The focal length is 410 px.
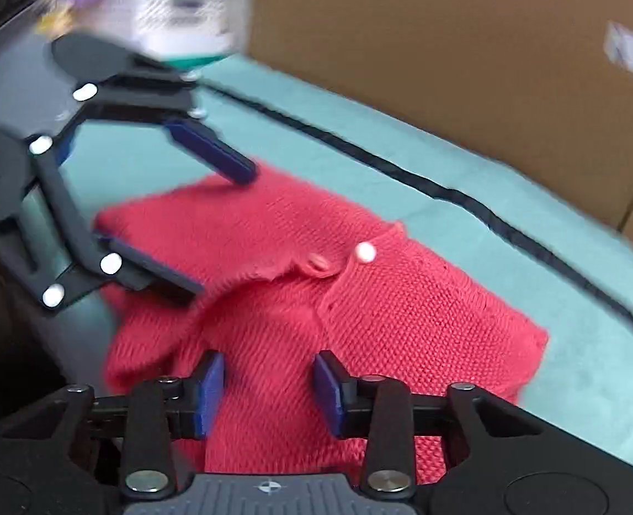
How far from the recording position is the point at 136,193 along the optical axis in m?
0.287

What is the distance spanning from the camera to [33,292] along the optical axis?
125 mm

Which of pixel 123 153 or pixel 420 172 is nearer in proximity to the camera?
pixel 123 153

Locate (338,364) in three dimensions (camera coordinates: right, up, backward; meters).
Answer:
(0.007, -0.033, -0.125)

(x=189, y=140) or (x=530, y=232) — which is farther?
(x=530, y=232)

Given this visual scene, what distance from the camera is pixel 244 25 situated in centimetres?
68.5

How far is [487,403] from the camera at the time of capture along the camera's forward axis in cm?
8.5

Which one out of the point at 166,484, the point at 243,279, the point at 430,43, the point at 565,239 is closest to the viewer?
the point at 166,484

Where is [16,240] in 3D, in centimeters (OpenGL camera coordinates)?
(-11.3, 0.7, -12.7)

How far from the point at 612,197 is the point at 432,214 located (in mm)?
304

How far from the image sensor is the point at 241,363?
0.491 feet

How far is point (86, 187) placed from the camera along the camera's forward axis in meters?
0.285

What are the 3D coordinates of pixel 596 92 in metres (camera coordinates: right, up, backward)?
(0.347, 0.199, -0.387)

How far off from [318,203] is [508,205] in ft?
0.817

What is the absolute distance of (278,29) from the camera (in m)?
0.638

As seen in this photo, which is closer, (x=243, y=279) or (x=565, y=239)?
(x=243, y=279)

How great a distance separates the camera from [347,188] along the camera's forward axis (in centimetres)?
34.6

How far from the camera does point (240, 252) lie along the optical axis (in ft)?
0.652

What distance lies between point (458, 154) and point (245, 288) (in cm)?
37.9

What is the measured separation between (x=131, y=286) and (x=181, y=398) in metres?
0.084

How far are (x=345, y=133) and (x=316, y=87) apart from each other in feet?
0.639

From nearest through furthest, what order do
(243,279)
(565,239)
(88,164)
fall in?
(243,279) < (88,164) < (565,239)

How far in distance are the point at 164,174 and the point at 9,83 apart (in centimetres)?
18.2
